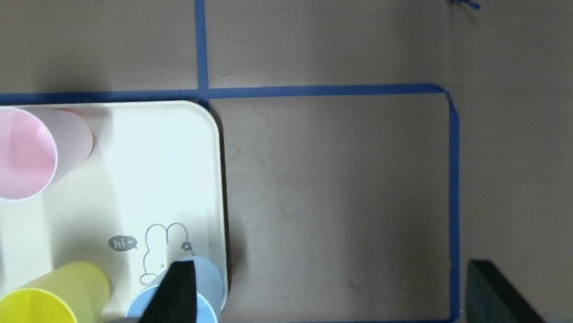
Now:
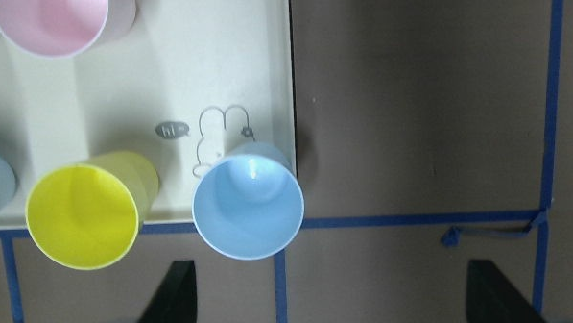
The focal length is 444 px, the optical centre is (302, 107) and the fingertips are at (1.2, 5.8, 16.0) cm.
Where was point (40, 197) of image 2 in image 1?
[2, 312]
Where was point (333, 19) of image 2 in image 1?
[259, 151]
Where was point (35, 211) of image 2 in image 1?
out of view
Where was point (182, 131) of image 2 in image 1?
[131, 244]
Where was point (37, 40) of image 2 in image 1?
[7, 179]
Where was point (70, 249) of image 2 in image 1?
out of view
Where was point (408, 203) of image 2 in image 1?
[331, 312]
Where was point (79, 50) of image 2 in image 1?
[40, 190]
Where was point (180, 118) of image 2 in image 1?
[130, 233]
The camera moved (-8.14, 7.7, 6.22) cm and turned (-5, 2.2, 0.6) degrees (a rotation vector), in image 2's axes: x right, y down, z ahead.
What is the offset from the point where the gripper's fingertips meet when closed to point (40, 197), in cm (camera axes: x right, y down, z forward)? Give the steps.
Same point in image 1: (2, 312)
Lens distortion: small
Corrected for the turn = (2, 312) rotated by (5, -2.2, -0.6) degrees = (-10, 275)
Parallax in y = 275 − 197 = 78 px
Pixels from centre = 275 − 107 = 168 px
Depth = (focal length × move down − pixels from centre × move ahead) ÷ parallax = (444 × 7.7 − 168 × 6.22) ÷ 78 = (3418.8 − 1044.96) ÷ 78 = 2373.84 ÷ 78 = 30.4 cm
Right of the camera = (x − centre x) × depth ÷ focal length = (40 − 302) × 30.4 ÷ 444 = -17.9 cm
Down from the camera = (y − centre y) × depth ÷ focal length = (197 − 107) × 30.4 ÷ 444 = 6.2 cm
From the fingertips = (right, down, depth) − fingertips = (-17.9, 6.2, 30.4) − (1.2, 5.8, 16.0) = (-19.1, 0.4, 14.4) cm
Between the fingers? no
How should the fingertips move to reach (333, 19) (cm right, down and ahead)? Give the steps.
Same point in image 1: (259, 151)
Lens distortion: small
Corrected for the turn = (259, 151) rotated by (5, -2.2, -0.6) degrees = (242, 113)
Parallax in y = 113 − 19 = 94 px
Pixels from centre = 113 − 107 = 6 px
Depth = (focal length × move down − pixels from centre × move ahead) ÷ parallax = (444 × 7.7 − 6 × 6.22) ÷ 94 = (3418.8 − 37.32) ÷ 94 = 3381.48 ÷ 94 = 36.0 cm
Right of the camera = (x − centre x) × depth ÷ focal length = (333 − 302) × 36.0 ÷ 444 = 2.5 cm
Down from the camera = (y − centre y) × depth ÷ focal length = (19 − 107) × 36.0 ÷ 444 = -7.1 cm
From the fingertips = (right, down, depth) − fingertips = (2.5, -7.1, 36.0) − (1.2, 5.8, 16.0) = (1.3, -12.9, 20.0) cm
Between the fingers? no
